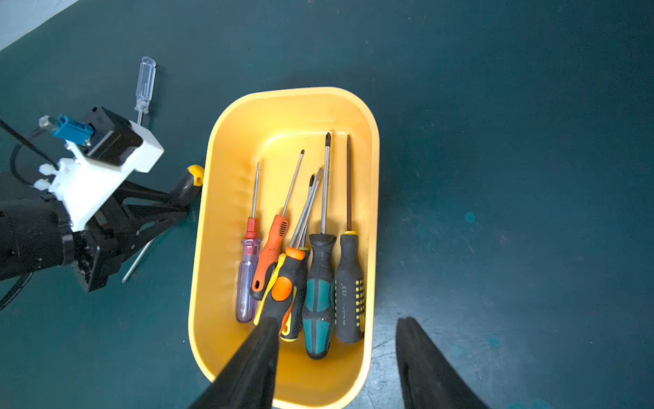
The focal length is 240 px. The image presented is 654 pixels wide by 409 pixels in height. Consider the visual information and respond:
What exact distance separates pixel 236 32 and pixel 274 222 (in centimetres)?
26.9

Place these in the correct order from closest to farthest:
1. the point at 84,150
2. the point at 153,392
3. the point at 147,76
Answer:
the point at 84,150, the point at 153,392, the point at 147,76

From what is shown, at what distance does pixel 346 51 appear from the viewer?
0.949 feet

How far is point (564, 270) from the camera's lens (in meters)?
0.213

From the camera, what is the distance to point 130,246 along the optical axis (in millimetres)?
252

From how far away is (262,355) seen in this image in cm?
7.7

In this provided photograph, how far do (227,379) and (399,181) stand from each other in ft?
0.750

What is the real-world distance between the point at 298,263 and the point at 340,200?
79 millimetres

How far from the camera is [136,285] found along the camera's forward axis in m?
0.321

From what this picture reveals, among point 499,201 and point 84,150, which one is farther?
point 499,201

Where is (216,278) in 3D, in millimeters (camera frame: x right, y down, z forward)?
(-115, 71, 245)

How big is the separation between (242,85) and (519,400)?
43.6cm

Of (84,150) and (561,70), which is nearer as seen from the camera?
(84,150)

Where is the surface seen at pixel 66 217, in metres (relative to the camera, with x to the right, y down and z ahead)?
(-0.230, 0.011, 0.207)

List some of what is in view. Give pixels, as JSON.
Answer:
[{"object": "clear-handled screwdriver", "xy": [145, 83]}]

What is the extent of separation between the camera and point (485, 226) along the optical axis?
231mm

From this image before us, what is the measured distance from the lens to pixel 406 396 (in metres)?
0.085

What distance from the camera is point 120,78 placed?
0.379 m
